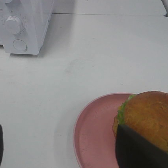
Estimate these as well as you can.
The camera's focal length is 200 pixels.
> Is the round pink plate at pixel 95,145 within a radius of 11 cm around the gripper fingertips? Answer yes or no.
no
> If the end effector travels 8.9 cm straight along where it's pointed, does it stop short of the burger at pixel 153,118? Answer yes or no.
yes
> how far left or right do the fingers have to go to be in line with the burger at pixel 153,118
5.4 in right, more or less.
